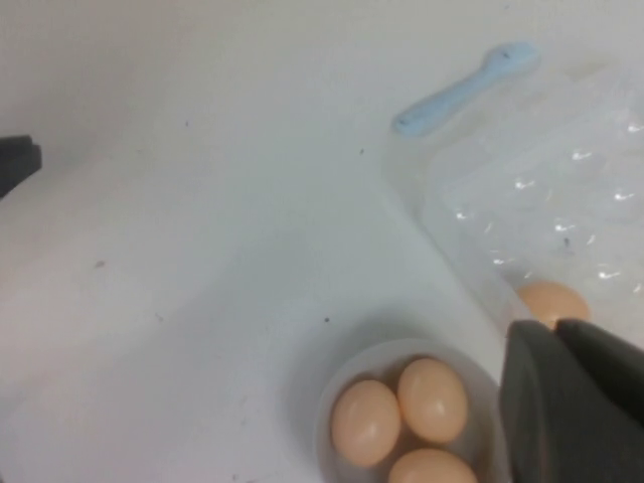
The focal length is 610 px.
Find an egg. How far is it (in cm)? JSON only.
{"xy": [433, 396], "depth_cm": 37.4}
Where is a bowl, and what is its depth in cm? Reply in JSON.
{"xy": [479, 445], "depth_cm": 38.3}
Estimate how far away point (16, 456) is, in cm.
43.5
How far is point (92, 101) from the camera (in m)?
0.633
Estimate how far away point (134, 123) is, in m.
0.607
